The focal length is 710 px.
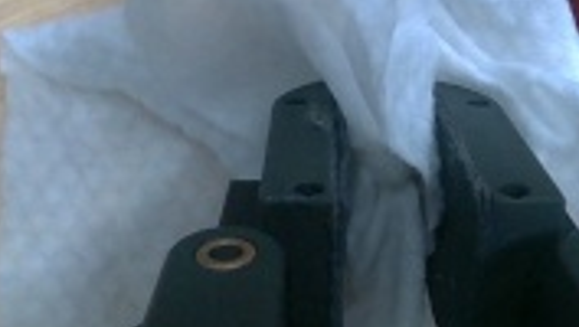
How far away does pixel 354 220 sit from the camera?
0.09 meters

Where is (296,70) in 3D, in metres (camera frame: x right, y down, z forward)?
(0.001, -0.012, 0.093)

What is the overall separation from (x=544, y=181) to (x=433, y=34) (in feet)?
0.09

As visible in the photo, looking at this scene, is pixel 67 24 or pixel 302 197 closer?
pixel 302 197

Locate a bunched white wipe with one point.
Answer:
[309,8]

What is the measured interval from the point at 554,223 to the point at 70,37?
7.4cm

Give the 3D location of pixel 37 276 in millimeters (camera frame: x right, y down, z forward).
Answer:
(-34, 15, 97)

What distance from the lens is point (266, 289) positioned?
62 mm

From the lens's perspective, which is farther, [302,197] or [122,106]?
[122,106]

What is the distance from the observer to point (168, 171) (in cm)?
10.3

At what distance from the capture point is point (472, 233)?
70 millimetres

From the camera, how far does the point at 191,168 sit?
0.339 ft

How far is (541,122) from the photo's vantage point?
9.0 cm

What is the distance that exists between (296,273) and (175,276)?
0.01 metres

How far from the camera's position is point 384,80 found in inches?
3.22

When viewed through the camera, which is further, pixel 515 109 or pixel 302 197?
pixel 515 109

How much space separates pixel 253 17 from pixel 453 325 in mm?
44

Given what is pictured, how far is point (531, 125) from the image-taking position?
0.09 metres
